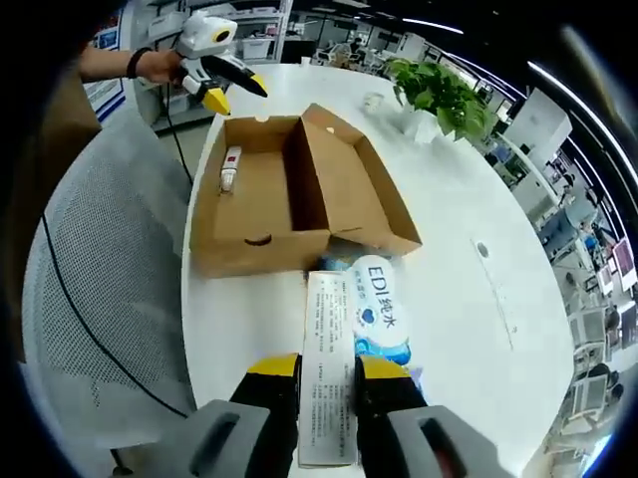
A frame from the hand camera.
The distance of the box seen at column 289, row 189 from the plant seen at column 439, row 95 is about 52.0 centimeters.
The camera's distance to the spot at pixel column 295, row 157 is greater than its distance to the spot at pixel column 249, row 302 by 11.6 centimeters.
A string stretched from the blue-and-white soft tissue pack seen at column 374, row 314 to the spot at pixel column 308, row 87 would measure 95.3 centimeters.
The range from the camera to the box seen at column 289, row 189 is 35.2 centimeters.
